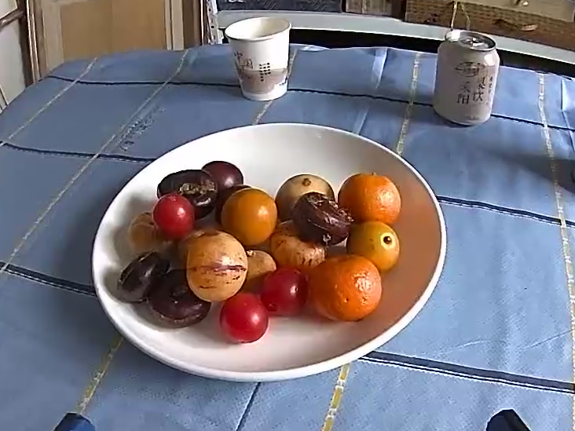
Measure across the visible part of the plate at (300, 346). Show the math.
True span ≈ 25.1 cm
Edge pixels: (93, 258), (444, 246)
Span in the image = √((444 − 93)² + (258 − 246)²) = 351 px
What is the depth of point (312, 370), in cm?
26.3
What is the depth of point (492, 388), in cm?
28.6
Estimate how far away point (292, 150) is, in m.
0.42
